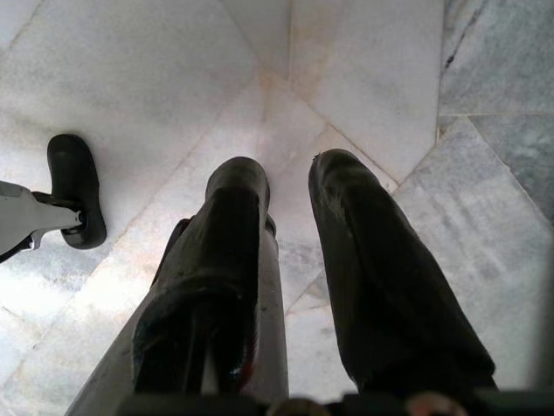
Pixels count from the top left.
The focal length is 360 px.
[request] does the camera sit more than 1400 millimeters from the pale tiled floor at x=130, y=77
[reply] no
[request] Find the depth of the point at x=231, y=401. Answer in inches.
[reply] Roughly 2.6 inches.
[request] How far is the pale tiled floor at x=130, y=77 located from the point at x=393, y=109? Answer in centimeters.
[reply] Approximately 44.9 centimeters.
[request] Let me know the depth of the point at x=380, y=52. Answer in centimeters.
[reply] Estimated at 58.7 centimeters.
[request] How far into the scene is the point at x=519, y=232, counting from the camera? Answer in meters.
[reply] Depth: 0.656 meters.
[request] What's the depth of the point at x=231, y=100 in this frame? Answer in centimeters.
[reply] The depth is 59.1 centimeters.
